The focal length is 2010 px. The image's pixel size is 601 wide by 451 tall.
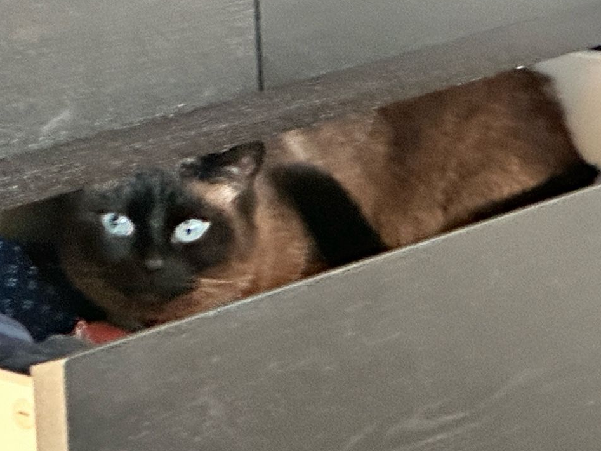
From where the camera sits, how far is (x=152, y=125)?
5.13 ft

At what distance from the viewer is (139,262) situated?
1851mm

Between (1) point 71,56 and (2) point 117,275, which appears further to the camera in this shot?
(2) point 117,275

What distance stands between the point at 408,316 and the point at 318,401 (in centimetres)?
9

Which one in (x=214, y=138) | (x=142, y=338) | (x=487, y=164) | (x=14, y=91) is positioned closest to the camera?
(x=142, y=338)

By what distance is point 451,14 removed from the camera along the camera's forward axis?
5.54 ft

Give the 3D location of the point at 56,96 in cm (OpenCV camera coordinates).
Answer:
(-17, -9, 140)

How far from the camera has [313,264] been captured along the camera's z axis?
1989 mm

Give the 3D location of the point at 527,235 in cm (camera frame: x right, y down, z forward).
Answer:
(15, 1, 137)

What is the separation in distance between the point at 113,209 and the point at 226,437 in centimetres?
65

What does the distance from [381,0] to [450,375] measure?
40 centimetres

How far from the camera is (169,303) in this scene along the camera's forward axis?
1.88 meters

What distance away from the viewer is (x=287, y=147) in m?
2.01

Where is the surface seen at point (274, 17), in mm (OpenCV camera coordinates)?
(-20, -159, 1537)

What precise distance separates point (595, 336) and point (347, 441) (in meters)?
0.24

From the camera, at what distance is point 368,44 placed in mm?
1616

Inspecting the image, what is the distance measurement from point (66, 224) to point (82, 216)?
3 cm

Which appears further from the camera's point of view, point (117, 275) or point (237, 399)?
point (117, 275)

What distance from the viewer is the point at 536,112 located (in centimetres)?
204

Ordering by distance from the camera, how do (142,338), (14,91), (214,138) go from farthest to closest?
(214,138), (14,91), (142,338)

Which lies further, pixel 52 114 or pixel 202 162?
pixel 202 162

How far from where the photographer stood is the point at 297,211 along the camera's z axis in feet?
6.51

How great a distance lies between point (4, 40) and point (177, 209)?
517mm
